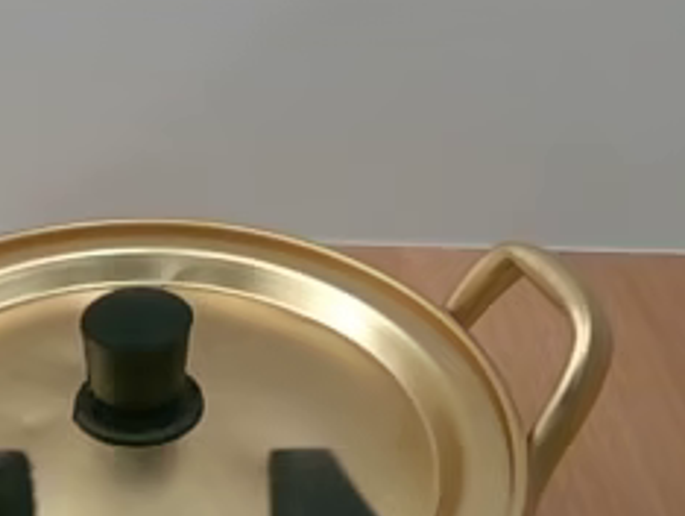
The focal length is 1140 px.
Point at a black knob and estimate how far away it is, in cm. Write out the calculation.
Position in the image: (141, 365)
Edge pixels: (139, 285), (139, 444)
Size in the image = 444 - 285 = 159 px
Physical size: about 3.2 cm
Distance from the camera = focal length * physical size / size in the image = 1140 * 3.2 / 159 = 22.9 cm
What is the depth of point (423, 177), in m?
0.440
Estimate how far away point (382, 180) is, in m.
0.440
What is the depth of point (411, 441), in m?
0.251
